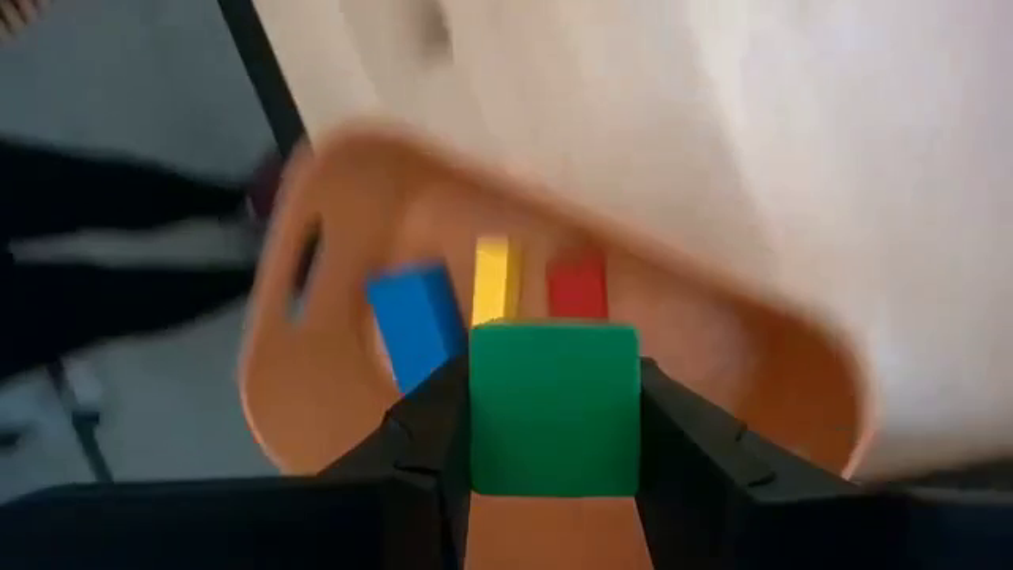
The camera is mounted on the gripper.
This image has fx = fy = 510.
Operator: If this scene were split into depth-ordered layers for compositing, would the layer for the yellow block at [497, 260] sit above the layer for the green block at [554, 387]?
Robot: no
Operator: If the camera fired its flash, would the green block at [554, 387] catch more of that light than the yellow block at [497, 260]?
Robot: yes
